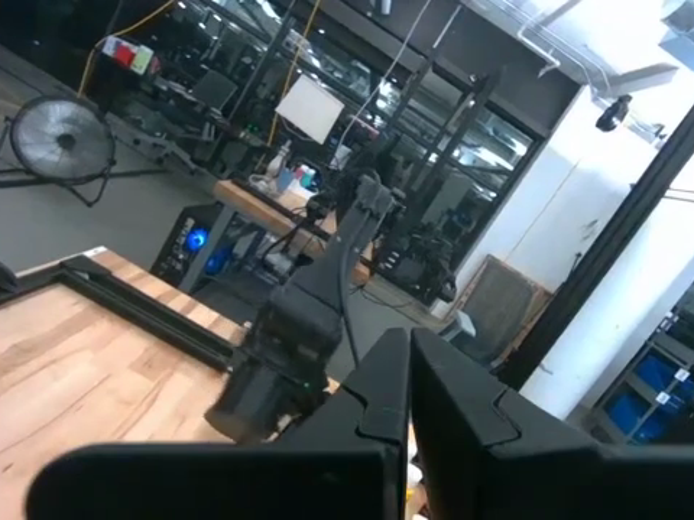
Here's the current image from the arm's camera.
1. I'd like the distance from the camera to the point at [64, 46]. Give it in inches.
158.0 inches
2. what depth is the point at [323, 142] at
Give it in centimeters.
210.1 centimeters
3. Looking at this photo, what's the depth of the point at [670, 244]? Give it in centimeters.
356.7 centimeters
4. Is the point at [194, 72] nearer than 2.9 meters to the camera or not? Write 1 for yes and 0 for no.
0
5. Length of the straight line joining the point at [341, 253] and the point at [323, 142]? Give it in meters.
1.689 meters
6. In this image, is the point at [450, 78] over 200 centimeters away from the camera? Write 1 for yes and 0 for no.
1
